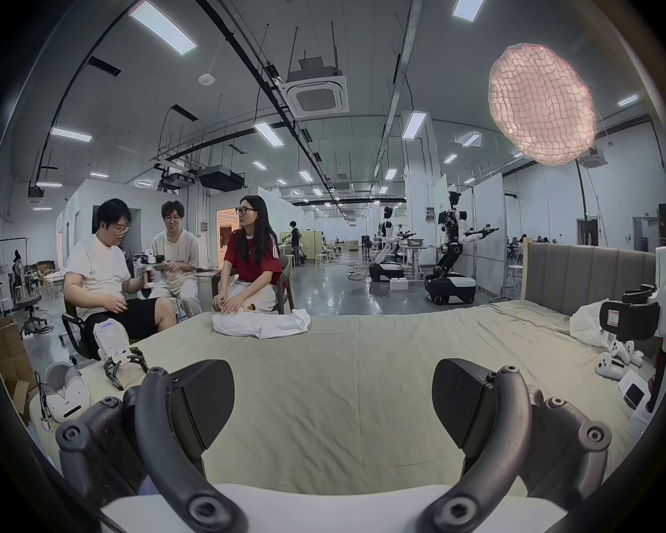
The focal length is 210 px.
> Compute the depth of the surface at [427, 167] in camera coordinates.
5270 millimeters.
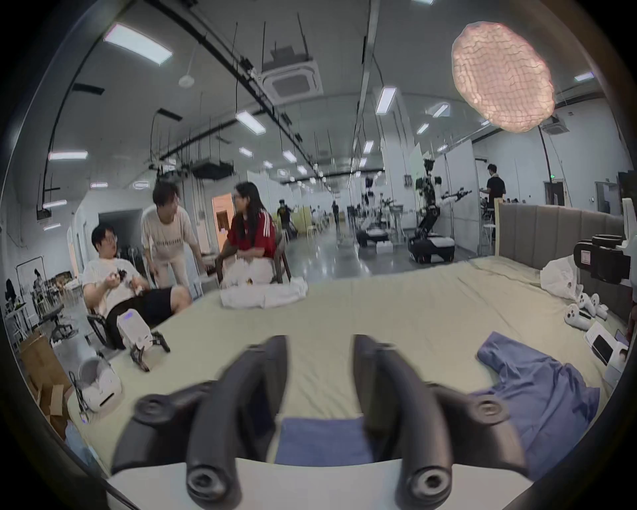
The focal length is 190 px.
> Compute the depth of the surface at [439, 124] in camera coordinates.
5111 millimeters.
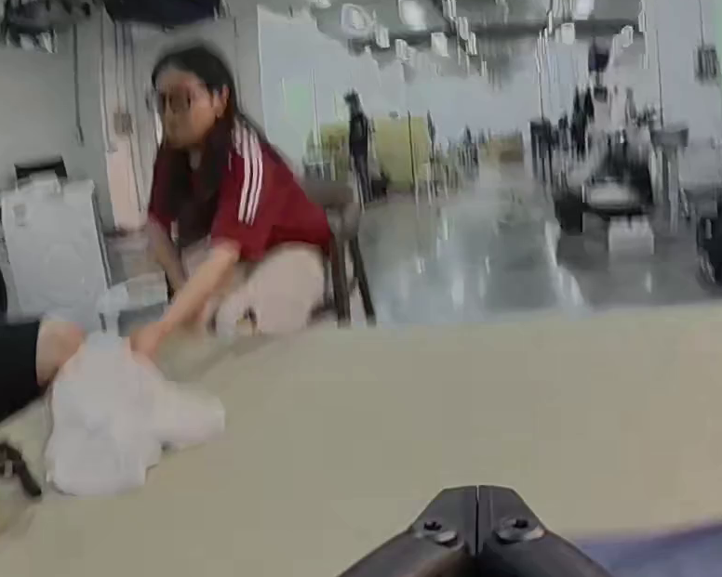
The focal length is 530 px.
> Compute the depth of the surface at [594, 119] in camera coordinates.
3625 millimeters.
